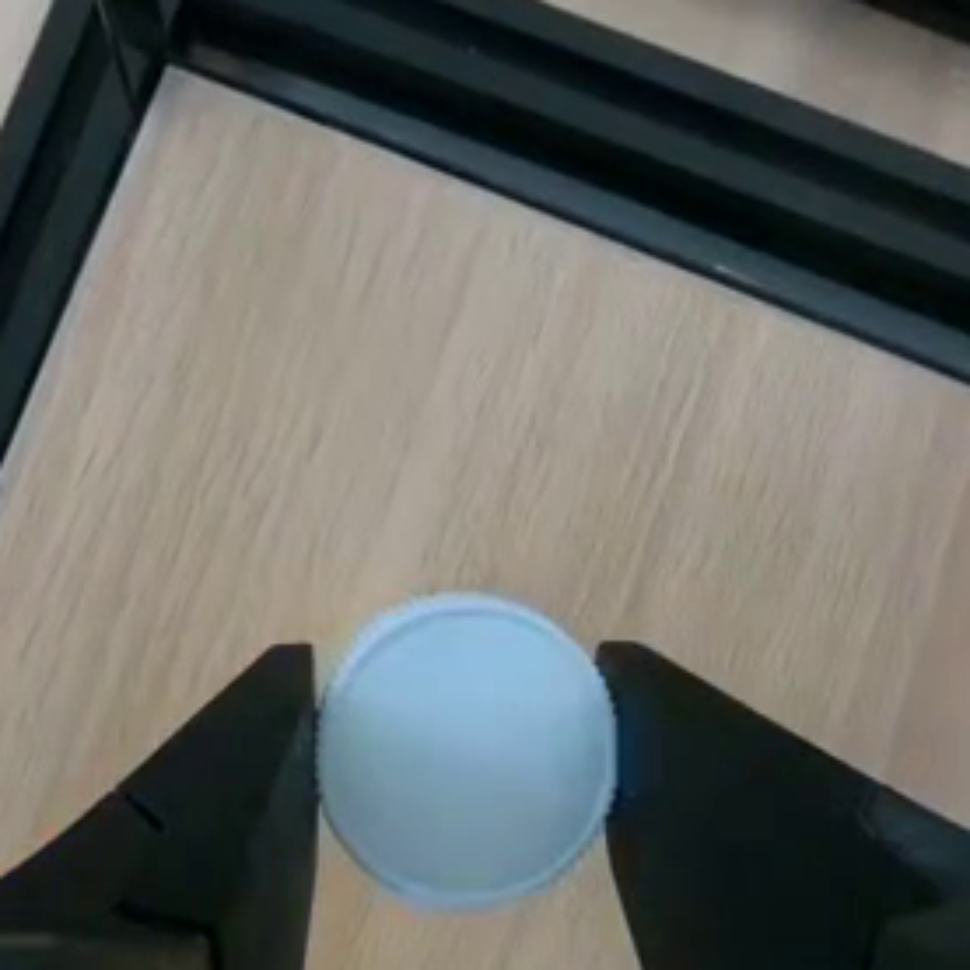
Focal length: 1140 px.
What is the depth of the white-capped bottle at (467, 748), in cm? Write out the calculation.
True size ≈ 2.6 cm
Endpoints: (467, 593), (467, 908)
Size in pixels = 908 - 593 = 315 px
Depth = focal length × true size / size in pixels = 1140 × 2.6 / 315 = 9.4 cm
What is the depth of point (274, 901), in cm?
7.6
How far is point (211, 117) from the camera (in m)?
0.16
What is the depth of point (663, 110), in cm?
20.2
